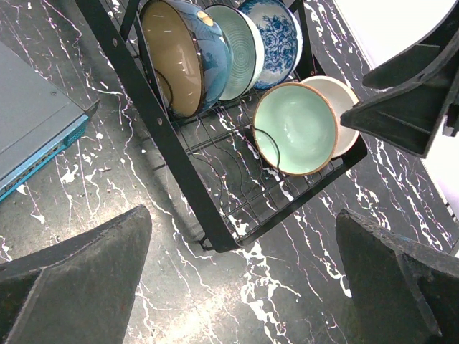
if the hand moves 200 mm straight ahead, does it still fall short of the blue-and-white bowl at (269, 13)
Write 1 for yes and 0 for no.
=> 1
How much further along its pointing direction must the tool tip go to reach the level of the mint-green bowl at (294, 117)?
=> Approx. 246 mm
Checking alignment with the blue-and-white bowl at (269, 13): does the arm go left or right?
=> Right
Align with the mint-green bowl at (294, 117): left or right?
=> Right
